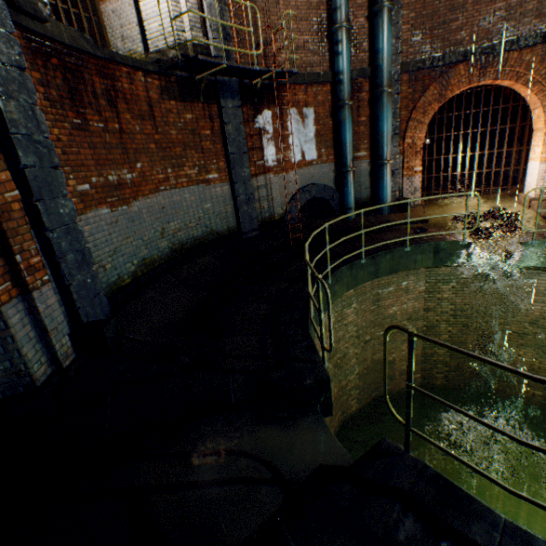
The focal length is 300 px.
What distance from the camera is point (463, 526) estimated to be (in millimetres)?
2185

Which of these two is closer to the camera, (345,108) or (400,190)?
(345,108)

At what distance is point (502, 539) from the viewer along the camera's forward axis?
209 centimetres

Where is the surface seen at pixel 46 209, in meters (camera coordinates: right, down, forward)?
(-2.93, -0.82, 3.78)

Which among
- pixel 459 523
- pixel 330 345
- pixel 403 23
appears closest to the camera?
pixel 459 523

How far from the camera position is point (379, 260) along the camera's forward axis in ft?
25.5

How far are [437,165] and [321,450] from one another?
24.8 metres

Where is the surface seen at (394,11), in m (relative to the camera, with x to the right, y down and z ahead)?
(3.65, -7.83, 8.73)

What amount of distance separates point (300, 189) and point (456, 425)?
958cm

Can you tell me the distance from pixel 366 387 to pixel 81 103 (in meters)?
9.91

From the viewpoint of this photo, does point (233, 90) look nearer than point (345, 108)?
Yes

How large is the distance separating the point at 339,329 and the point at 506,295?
185 inches

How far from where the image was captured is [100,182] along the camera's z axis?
5.14m

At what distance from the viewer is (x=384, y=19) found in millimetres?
8484

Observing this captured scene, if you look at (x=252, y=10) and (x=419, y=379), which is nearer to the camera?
(x=252, y=10)

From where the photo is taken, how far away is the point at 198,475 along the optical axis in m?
2.96

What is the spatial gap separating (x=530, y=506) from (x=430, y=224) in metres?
9.69

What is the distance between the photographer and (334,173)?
10.4 meters

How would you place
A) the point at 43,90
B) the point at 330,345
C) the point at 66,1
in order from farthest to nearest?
the point at 66,1 > the point at 43,90 > the point at 330,345

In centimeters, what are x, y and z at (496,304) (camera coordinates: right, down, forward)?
(625, 87, 848)

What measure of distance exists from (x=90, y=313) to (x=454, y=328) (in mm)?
9475

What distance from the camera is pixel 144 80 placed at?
239 inches

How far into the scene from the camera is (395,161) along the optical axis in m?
10.3
